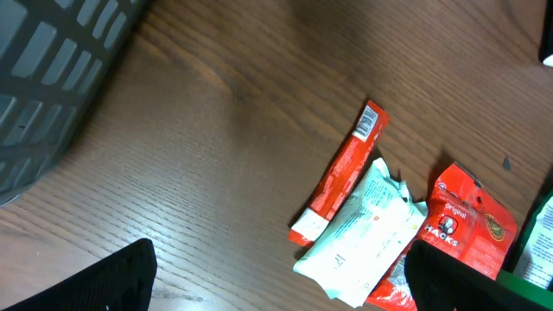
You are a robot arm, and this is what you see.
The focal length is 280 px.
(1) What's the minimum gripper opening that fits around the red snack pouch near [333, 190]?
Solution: 0.028 metres
